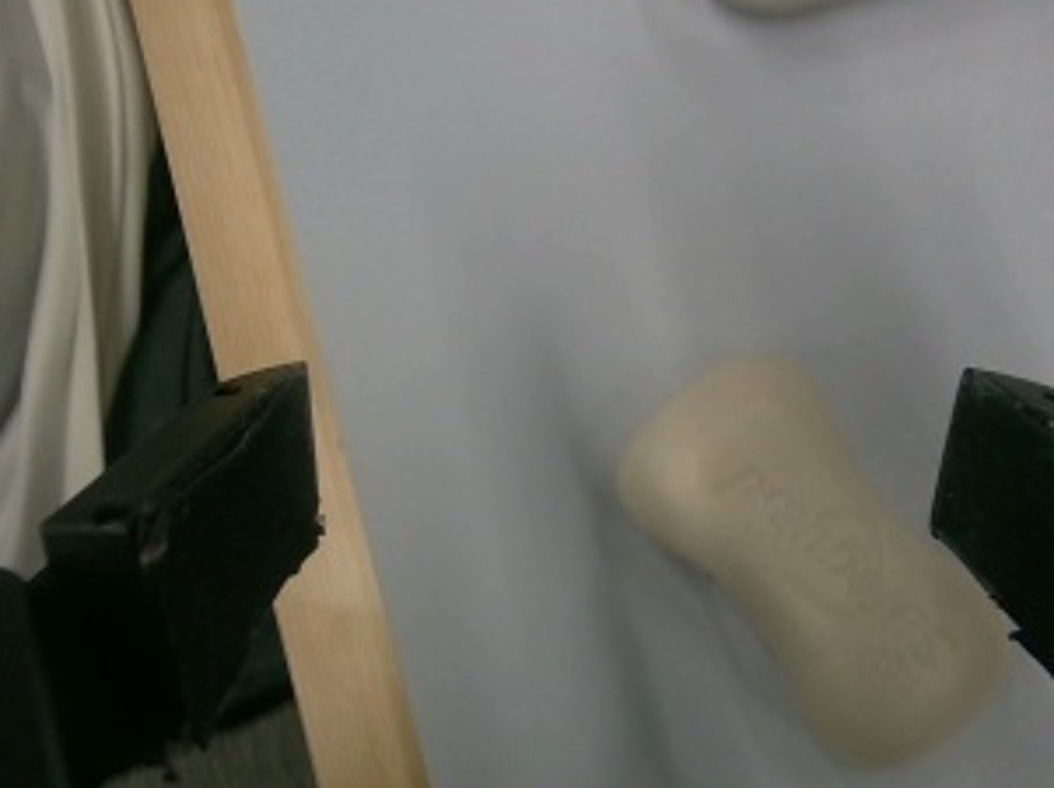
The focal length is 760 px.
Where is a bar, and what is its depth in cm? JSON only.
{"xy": [814, 558], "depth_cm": 15.6}
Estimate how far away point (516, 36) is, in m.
0.205
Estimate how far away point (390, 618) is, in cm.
18.8
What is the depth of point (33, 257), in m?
0.231
